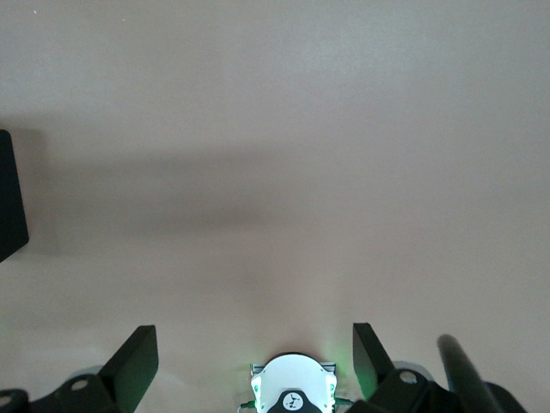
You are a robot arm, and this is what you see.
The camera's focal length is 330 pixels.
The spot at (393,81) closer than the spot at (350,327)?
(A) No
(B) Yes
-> B
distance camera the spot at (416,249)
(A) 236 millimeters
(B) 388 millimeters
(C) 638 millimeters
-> C
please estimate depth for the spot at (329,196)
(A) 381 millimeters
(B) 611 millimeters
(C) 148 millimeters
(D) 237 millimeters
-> B
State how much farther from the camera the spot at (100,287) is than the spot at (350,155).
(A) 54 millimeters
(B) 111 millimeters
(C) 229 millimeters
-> B
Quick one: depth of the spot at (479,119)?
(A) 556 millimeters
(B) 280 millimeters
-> A
